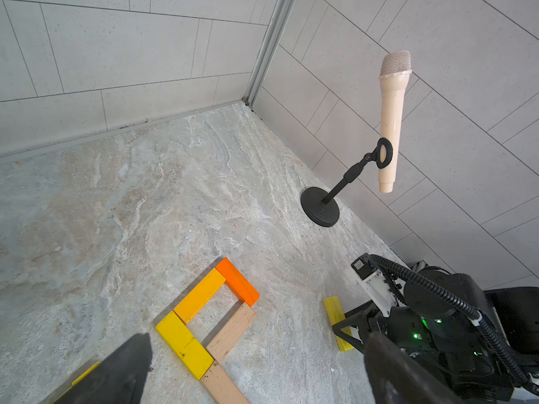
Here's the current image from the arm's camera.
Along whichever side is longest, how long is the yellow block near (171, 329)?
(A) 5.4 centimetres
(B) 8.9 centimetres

B

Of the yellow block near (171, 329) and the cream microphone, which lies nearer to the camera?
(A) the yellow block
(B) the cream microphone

A

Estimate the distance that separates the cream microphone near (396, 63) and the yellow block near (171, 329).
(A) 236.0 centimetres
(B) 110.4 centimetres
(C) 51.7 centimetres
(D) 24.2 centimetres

C

